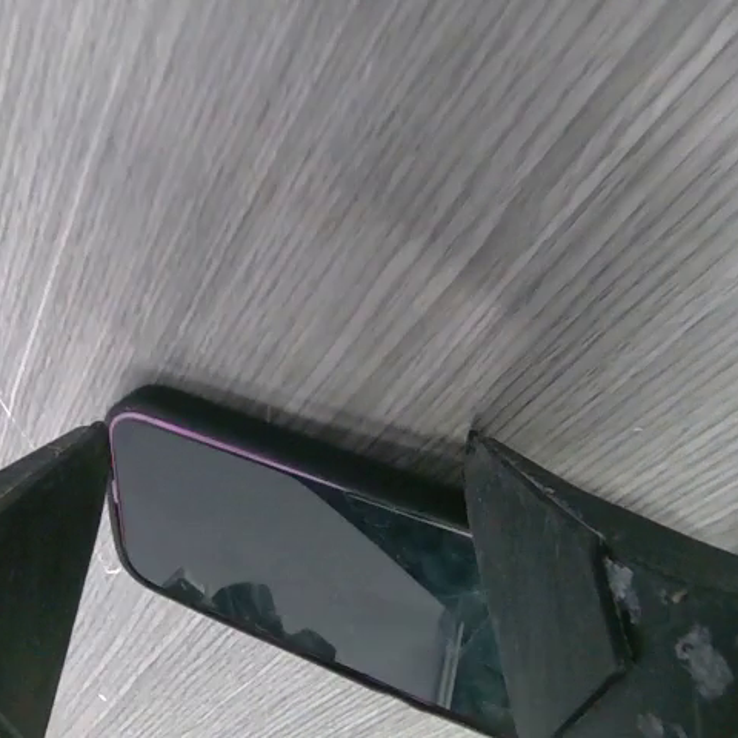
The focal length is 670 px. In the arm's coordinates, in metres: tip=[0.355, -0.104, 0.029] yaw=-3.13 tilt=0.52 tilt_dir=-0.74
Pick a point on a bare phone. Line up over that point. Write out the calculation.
Bare phone: pixel (308, 545)
Going straight down, the gripper lands at: (313, 402)
Gap right in the picture: about 0.003 m
Gap up in the picture: about -0.039 m
Picture right, in the arm's axes = (cos(yaw), sin(yaw)) = (cos(-3.13), sin(-3.13)) = (-1.000, -0.012)
Picture up, in the arm's axes = (-sin(yaw), cos(yaw)) = (0.012, -1.000)
Move = gap right * picture right + gap up * picture up = 0.003 * (-1.000, -0.012) + (-0.039) * (0.012, -1.000) = (-0.003, 0.039) m
New position = tip + move = (0.355, -0.104) + (-0.003, 0.039) = (0.352, -0.065) m
Length of the move = sqrt((-0.003)^2 + 0.039^2) = 0.039 m
Lined up before moving (within 0.02 m)? 0.039 >= 0.02, so no
